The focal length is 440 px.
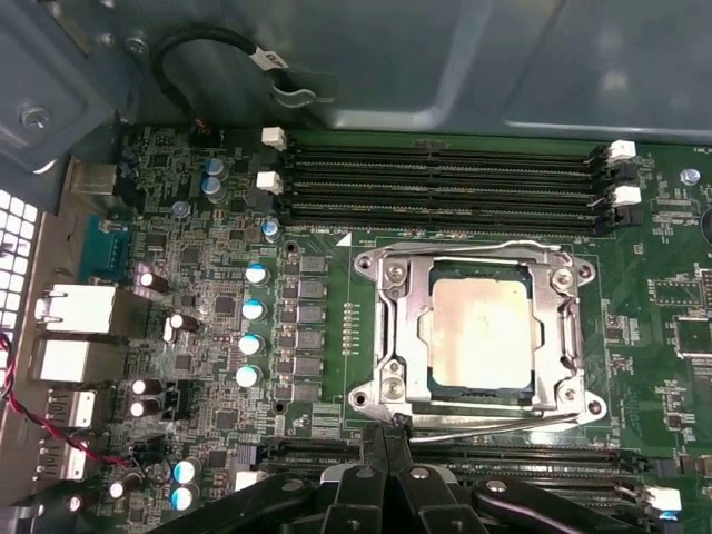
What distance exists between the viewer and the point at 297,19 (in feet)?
0.482

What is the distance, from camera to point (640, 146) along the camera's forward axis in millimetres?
204

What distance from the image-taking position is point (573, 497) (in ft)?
0.547

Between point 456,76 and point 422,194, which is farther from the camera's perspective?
point 422,194

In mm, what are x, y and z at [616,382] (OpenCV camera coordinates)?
(108, 45, 180)

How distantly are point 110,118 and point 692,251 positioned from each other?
0.265 metres

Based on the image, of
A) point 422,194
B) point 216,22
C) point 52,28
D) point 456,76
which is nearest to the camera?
point 52,28

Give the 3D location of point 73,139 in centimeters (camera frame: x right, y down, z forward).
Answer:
(-9.6, -4.6, 15.0)

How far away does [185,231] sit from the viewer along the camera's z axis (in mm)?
194

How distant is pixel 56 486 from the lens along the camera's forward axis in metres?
0.162

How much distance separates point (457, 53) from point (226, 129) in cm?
10.9

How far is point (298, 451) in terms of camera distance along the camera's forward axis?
17.1cm

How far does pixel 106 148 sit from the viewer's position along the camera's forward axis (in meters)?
0.191

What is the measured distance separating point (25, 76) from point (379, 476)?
143 millimetres

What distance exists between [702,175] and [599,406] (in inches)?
4.70

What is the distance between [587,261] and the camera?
0.190 metres

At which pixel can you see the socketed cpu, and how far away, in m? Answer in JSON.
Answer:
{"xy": [481, 332], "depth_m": 0.177}
